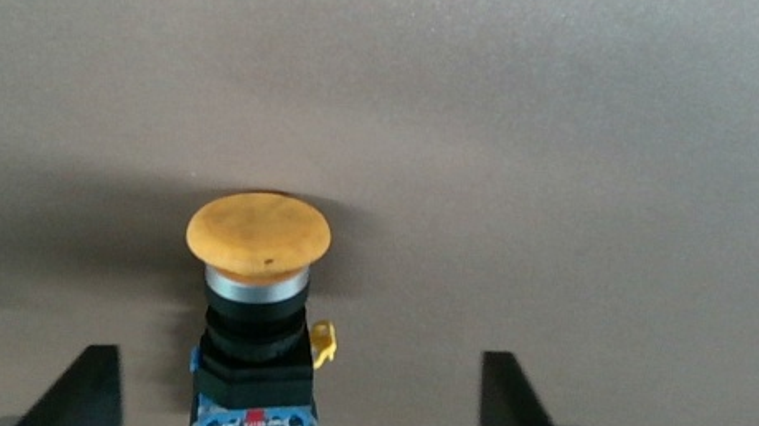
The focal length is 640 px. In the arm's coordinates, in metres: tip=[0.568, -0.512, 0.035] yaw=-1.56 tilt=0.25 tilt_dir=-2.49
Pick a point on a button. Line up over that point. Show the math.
Button: at (258, 349)
Going straight down, the gripper lands at: (296, 355)
Gap right in the picture ≈ -0.011 m
Gap up in the picture ≈ 0.004 m
Picture right, in the arm's axes = (cos(yaw), sin(yaw)) = (cos(-1.56), sin(-1.56)) = (0.011, -1.000)
Picture up, in the arm's axes = (-sin(yaw), cos(yaw)) = (1.000, 0.011)
Move = gap right × picture right + gap up × picture up = -0.011 × (0.011, -1.000) + 0.004 × (1.000, 0.011) = (0.004, 0.011) m
Goal = tip + move = (0.568, -0.512) + (0.004, 0.011) = (0.572, -0.501) m
Length of the move = √(0.004² + 0.011²) = 0.012 m
Lined up before moving (within 0.02 m)? 0.012 < 0.02, so yes
